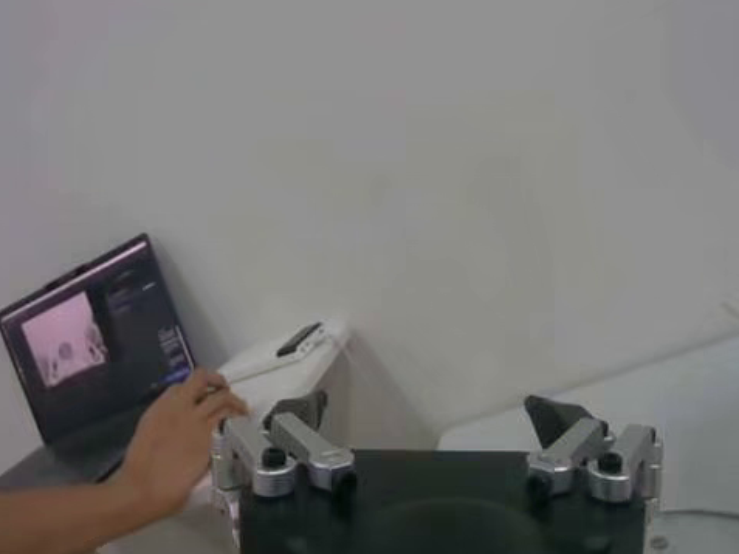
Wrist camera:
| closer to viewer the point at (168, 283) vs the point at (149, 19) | The point at (149, 19) |
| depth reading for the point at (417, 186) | 661 mm |
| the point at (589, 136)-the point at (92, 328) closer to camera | The point at (589, 136) |
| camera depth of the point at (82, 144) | 773 mm |
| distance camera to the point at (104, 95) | 740 mm |
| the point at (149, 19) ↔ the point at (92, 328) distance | 464 mm |
